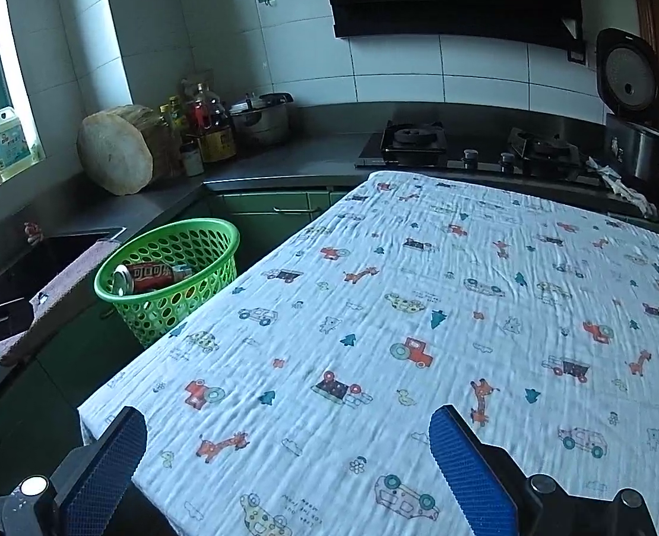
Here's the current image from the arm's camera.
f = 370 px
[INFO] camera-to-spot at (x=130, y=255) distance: 64.5 centimeters
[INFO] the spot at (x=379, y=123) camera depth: 130.2 centimeters
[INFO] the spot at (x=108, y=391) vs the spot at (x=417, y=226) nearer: the spot at (x=108, y=391)
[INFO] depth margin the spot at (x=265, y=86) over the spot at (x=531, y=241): 80.2 centimeters
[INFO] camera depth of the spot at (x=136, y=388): 34.3 centimeters
